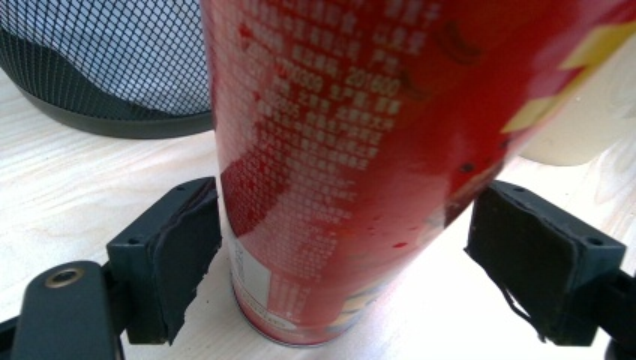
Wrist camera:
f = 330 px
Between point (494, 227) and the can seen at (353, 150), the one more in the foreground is the can seen at (353, 150).
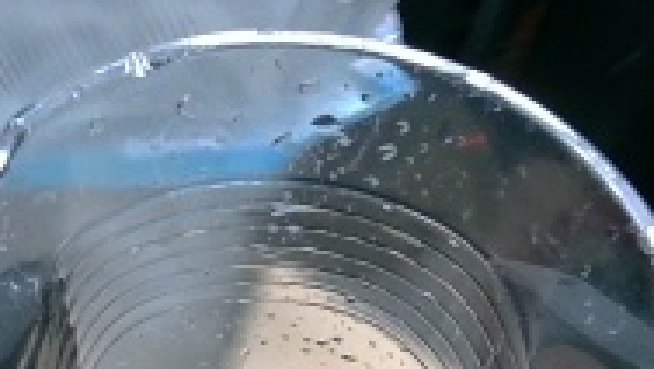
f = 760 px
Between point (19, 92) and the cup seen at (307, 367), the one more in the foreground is the cup seen at (307, 367).
